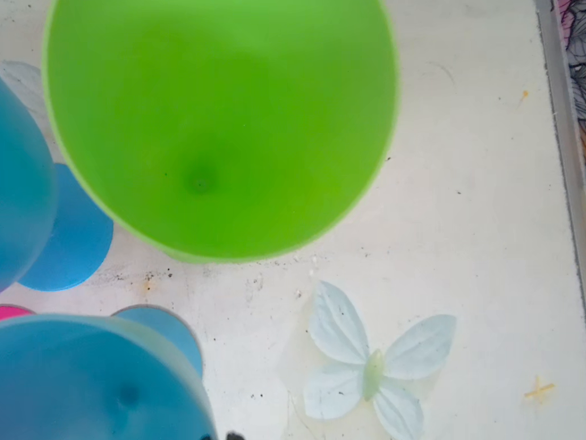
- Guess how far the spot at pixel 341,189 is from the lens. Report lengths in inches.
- 3.9 inches.
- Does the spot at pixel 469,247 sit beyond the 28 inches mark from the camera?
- No.
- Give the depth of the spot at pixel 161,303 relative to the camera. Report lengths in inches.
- 9.1 inches.
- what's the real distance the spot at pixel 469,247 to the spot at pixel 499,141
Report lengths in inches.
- 3.1 inches.
